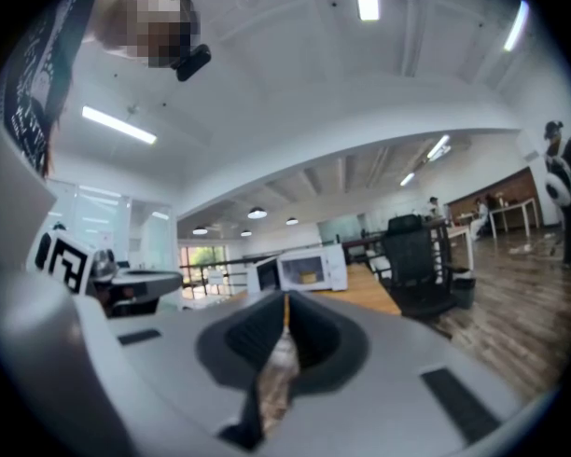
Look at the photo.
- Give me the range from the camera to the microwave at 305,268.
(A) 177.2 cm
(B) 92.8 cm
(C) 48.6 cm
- (B) 92.8 cm
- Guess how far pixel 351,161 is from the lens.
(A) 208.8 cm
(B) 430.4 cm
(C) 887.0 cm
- (B) 430.4 cm
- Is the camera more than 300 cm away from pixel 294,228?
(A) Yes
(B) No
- (A) Yes
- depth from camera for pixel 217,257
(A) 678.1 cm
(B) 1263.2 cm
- (A) 678.1 cm
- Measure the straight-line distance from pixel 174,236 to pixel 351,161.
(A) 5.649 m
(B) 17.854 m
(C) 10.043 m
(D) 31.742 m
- (A) 5.649 m
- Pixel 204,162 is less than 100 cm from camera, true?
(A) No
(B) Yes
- (A) No
